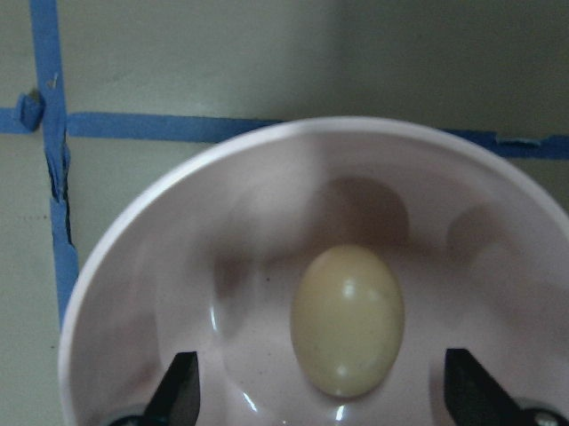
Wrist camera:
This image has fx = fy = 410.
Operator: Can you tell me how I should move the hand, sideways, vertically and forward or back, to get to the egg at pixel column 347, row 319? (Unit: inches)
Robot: Go 0.3 inches right, 0.9 inches up and 0.5 inches back.
